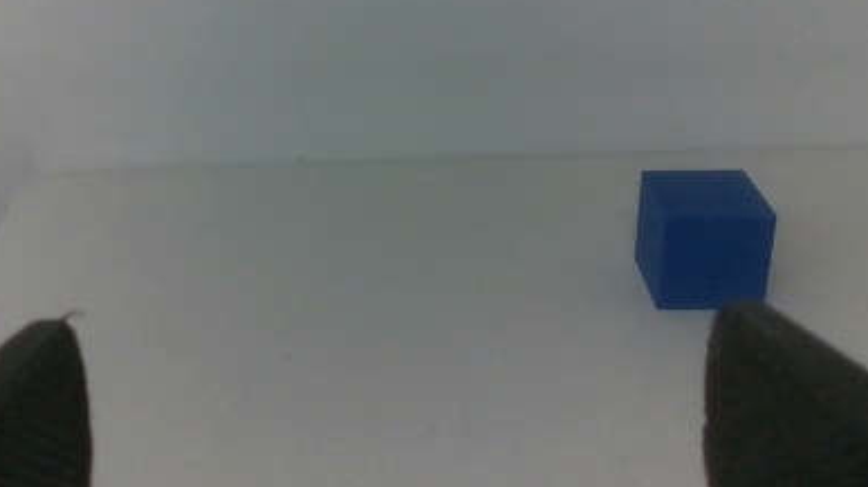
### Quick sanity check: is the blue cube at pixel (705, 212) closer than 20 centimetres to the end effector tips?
No

